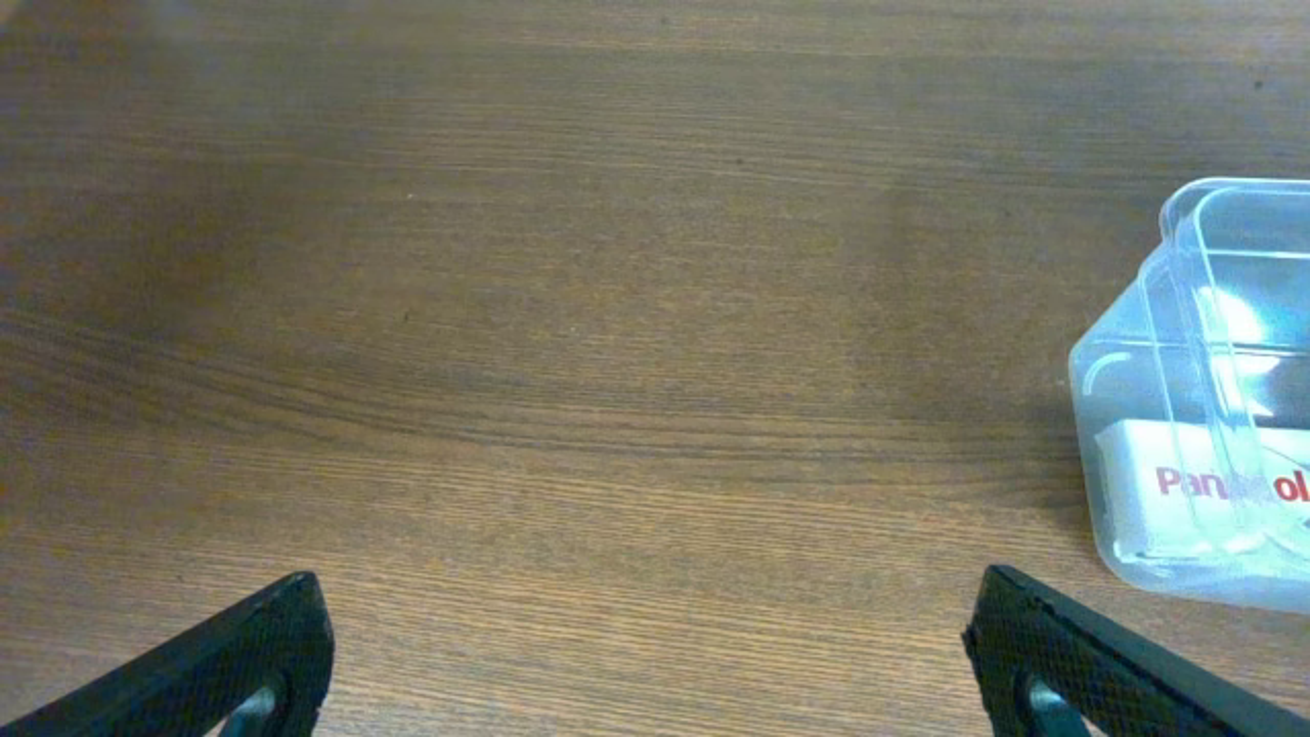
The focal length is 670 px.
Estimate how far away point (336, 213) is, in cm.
37.5
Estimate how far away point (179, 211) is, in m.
0.384
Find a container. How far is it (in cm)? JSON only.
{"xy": [1190, 361], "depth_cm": 21.2}
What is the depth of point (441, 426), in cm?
31.2
